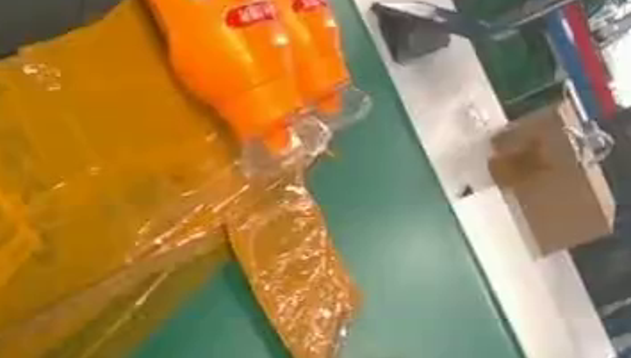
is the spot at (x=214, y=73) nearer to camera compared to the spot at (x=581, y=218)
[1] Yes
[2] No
1

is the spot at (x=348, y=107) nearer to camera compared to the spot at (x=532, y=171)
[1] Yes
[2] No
1

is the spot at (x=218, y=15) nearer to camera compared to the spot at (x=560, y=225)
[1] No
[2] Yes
2

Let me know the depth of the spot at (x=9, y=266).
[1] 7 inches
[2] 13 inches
2

